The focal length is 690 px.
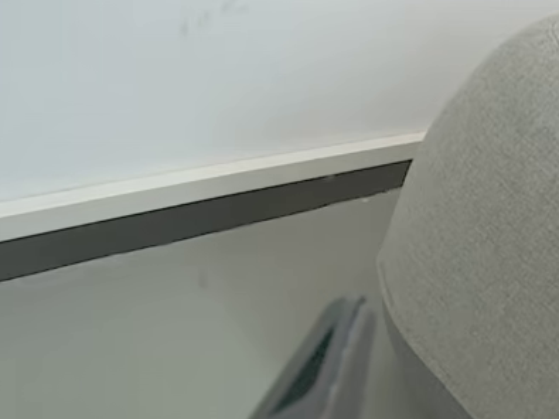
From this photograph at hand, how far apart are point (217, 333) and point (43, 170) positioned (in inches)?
6.83

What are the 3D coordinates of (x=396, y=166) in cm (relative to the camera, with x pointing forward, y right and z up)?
(76.4, 12.6, 4.9)

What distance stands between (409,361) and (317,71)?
282 mm

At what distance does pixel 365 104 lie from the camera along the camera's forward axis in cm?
69.3

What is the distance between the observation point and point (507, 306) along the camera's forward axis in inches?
14.99

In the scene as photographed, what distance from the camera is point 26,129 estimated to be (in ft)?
1.78

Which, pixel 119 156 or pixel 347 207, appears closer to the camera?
pixel 119 156

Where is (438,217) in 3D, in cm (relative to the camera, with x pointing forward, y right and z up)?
(42.4, 9.6, -0.4)

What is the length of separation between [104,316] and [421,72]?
369mm

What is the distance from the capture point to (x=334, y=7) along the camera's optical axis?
0.60m

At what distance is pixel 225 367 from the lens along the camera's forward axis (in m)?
0.57

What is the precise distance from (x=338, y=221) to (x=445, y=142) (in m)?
0.33

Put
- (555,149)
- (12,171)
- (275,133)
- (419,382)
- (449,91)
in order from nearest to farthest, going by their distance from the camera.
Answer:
(555,149)
(419,382)
(12,171)
(275,133)
(449,91)

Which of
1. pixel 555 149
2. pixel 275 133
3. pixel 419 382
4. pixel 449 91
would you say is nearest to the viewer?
pixel 555 149

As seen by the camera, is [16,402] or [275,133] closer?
[16,402]

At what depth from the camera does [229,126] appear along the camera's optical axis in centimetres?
63.0

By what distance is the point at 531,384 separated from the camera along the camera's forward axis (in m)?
0.37

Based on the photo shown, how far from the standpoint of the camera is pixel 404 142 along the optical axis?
0.75 metres

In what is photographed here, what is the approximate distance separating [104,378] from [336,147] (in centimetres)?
30.5

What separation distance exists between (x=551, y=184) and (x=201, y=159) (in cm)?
35.4

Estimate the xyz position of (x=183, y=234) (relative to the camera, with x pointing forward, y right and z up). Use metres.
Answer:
(0.669, -0.081, -0.023)

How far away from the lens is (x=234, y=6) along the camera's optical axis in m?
0.56
